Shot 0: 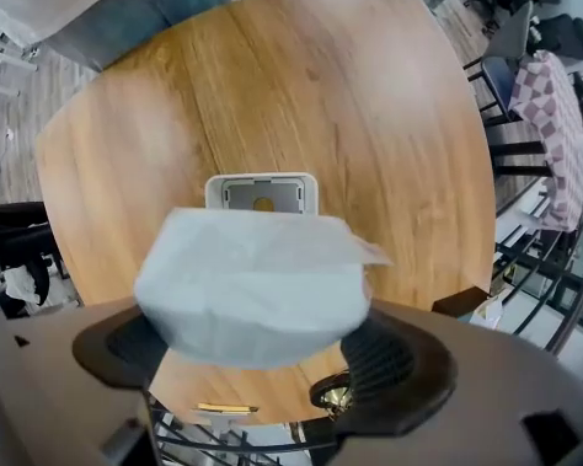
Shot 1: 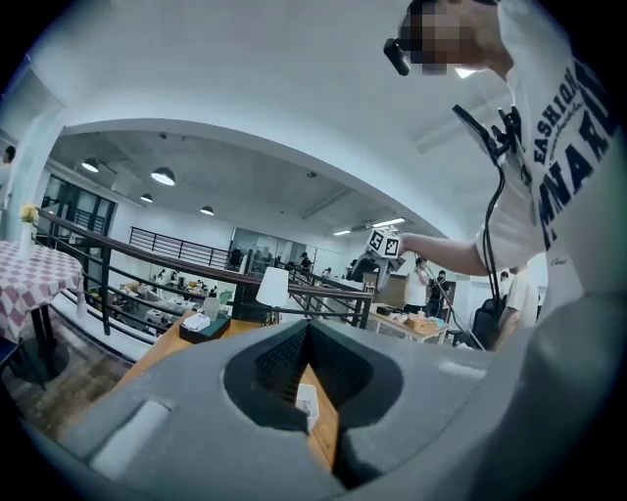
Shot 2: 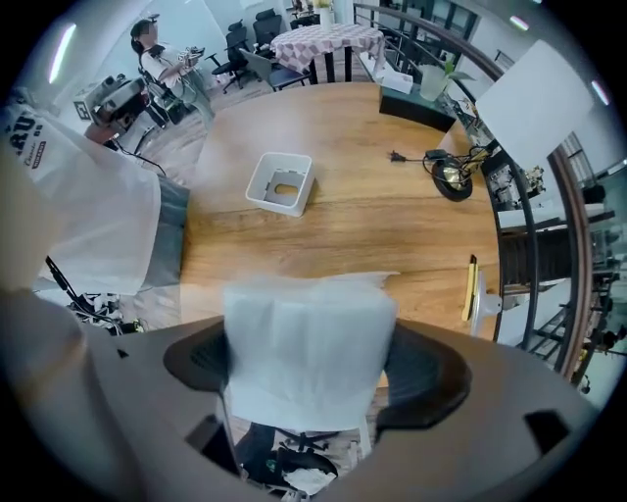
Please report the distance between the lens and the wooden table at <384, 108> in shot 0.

Close to 249 millimeters.

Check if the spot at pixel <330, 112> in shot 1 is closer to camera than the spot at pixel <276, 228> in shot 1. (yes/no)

Yes.

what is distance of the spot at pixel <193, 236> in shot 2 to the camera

Approximately 408 millimeters.

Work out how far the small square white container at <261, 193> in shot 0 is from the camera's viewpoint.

259 millimeters from the camera.

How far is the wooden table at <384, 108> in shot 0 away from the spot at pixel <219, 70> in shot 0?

roughly 267 millimeters

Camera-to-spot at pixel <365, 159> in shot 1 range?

Maybe 1498 millimeters.

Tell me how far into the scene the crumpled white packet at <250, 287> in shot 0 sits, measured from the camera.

Roughly 56 millimeters from the viewpoint.

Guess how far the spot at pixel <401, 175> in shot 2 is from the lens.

324 millimeters, roughly.

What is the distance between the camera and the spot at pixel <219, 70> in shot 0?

Somewhere near 206 millimeters.

